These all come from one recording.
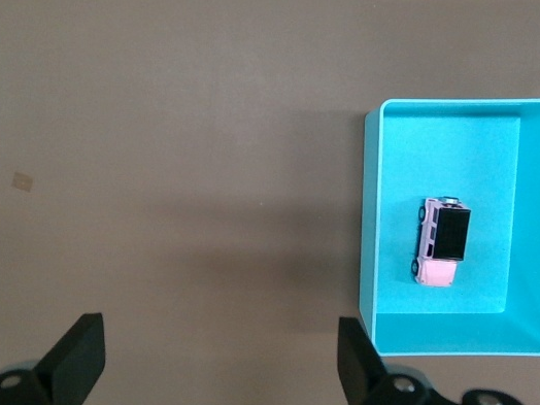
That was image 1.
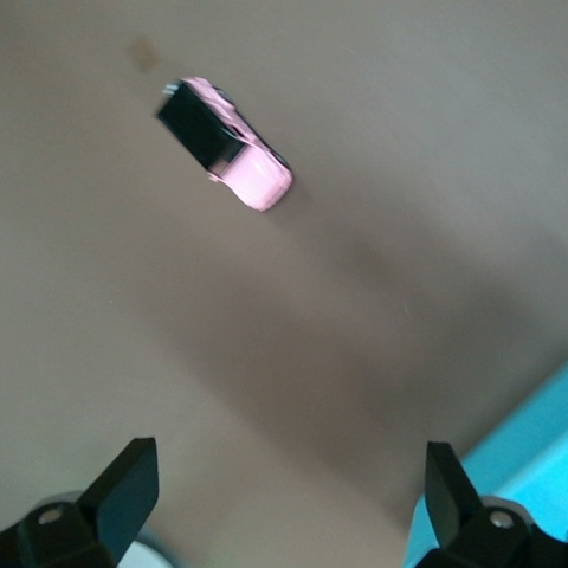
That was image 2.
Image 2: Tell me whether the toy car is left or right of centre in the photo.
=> left
